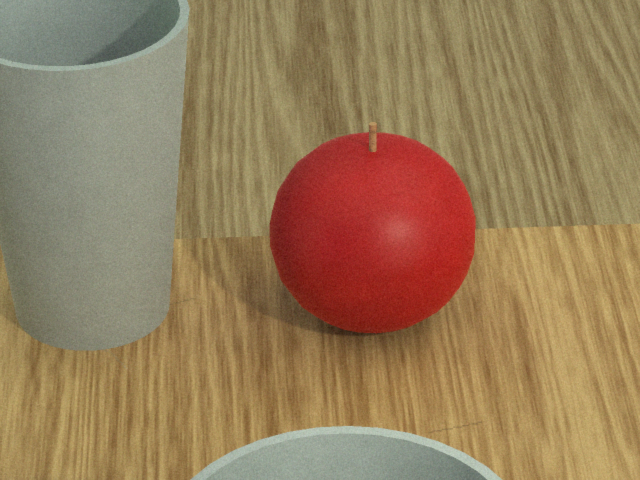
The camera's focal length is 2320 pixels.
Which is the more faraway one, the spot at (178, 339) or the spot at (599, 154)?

spot at (599, 154)

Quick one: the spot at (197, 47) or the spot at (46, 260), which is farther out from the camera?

spot at (197, 47)

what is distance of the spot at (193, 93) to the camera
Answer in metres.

2.60

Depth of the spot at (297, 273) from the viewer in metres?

0.77

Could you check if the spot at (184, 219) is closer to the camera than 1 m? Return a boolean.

False

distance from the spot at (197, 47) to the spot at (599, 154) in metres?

0.51

